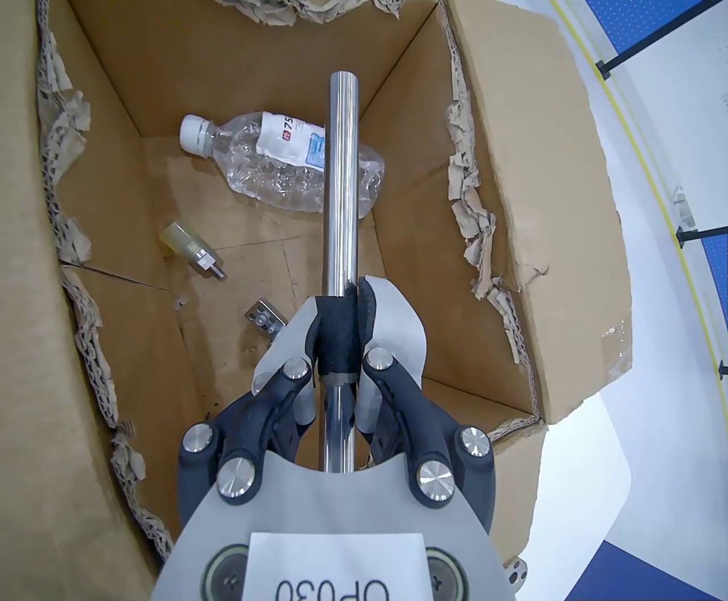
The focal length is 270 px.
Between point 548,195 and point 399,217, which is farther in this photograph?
point 399,217

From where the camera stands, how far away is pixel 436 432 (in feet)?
0.221

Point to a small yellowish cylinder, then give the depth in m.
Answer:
(185, 242), 0.235 m

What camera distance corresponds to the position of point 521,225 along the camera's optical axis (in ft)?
0.563

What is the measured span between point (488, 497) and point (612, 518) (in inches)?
27.61

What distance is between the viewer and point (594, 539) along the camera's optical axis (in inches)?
16.90

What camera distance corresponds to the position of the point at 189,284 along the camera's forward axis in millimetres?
250

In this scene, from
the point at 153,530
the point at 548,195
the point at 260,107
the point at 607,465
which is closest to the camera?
the point at 153,530

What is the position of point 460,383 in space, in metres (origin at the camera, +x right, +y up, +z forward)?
(0.104, -0.077, 0.246)

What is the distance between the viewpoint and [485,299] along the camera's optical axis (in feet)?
0.633

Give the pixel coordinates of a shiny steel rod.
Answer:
[341,188]

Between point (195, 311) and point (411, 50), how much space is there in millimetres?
276

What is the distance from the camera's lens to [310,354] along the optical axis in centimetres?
9.9

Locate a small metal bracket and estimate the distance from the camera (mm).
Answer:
[263,317], 260 mm

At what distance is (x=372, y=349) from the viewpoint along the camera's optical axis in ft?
0.292

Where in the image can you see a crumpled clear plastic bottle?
[272,167]

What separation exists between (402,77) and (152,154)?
0.224 metres

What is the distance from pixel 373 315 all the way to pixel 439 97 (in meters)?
0.179

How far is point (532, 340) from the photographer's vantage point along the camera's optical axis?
0.567 feet

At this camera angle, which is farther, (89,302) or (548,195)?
(548,195)

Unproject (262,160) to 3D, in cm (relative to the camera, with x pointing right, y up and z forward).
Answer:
(-7.0, 11.7, 23.1)
